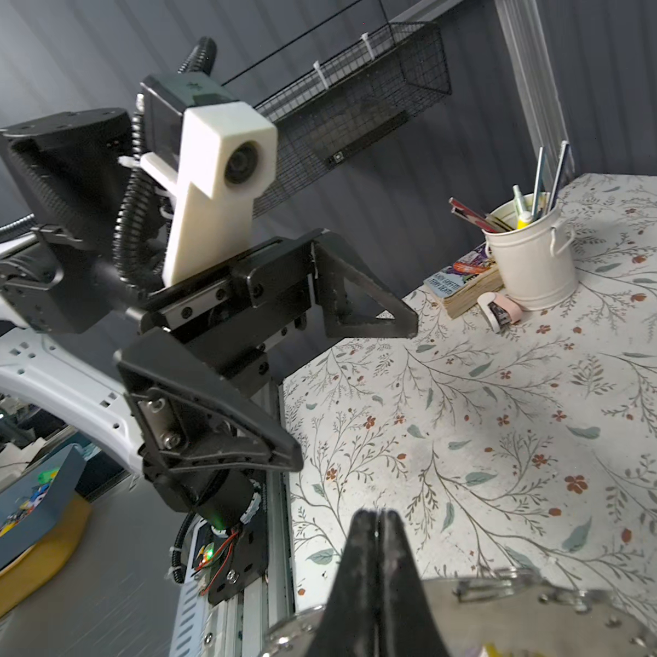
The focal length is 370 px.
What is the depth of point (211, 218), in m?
0.17
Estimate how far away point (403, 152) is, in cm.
69.7
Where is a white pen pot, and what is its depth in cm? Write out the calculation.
Position in the image: (531, 252)
Edges: (525, 226), (551, 306)
Apparent size = √((551 − 525)² + (306 − 226)²) = 84 px
Real size ≈ 11.0 cm
Distance from the camera = focal length × real size / apparent size = 370 × 11.0 / 84 = 48.5 cm
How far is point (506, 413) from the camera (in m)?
0.39
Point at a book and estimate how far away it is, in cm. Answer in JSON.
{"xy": [469, 277], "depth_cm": 59.2}
